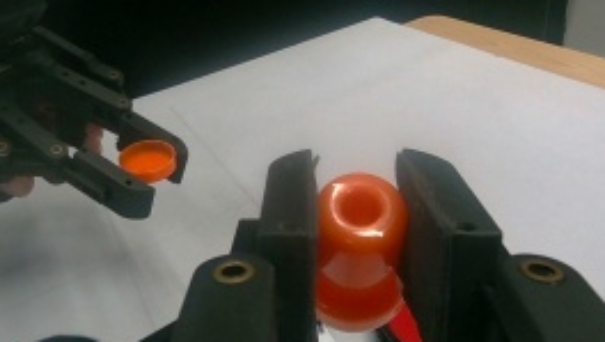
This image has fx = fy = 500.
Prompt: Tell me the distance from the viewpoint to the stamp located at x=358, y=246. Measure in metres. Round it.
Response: I'd estimate 0.08 m.

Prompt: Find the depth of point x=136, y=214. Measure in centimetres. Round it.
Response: Depth: 23 cm.

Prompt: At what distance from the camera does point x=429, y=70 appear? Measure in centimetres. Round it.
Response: The depth is 49 cm.

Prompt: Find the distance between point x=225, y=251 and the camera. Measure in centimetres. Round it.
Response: 31 cm.

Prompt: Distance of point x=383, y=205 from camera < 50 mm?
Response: Nope

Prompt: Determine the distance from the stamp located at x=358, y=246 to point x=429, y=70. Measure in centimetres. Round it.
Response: They're about 44 cm apart.

